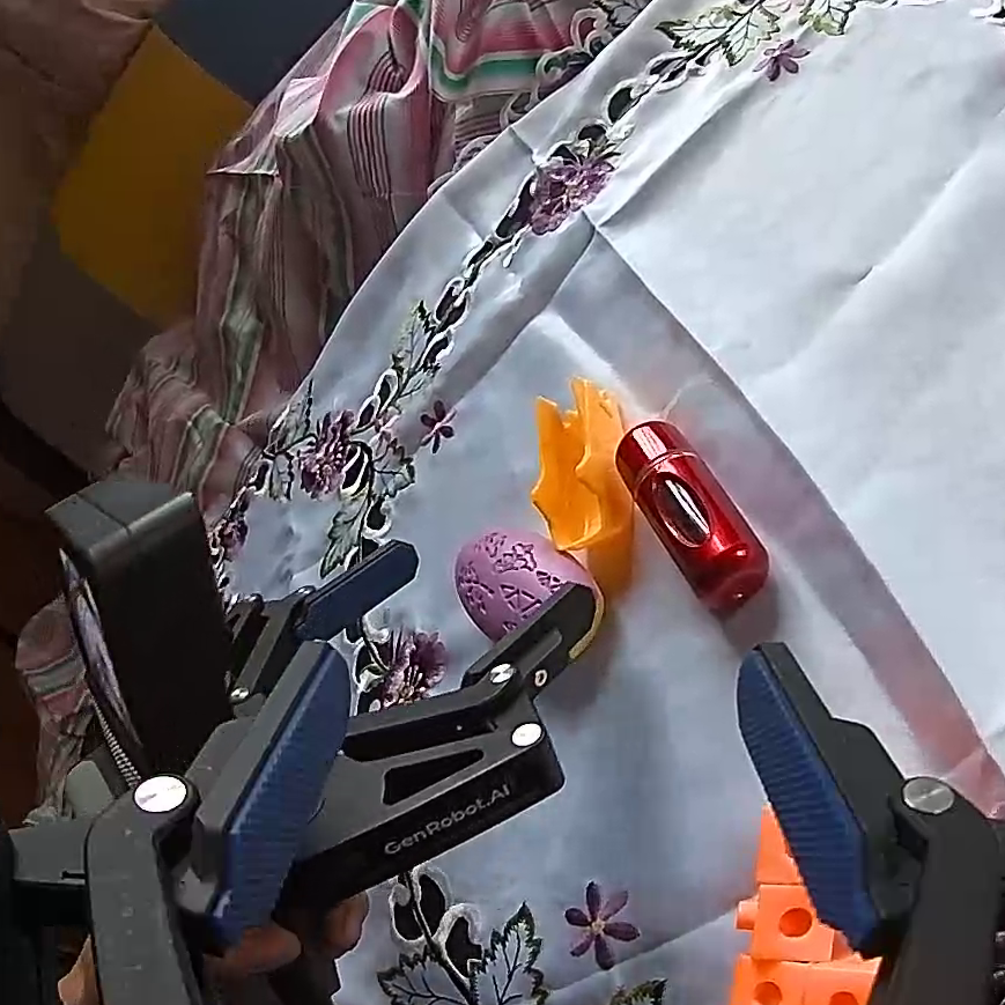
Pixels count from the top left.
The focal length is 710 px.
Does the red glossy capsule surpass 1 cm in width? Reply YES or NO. YES
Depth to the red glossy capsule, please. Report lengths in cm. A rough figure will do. 20 cm
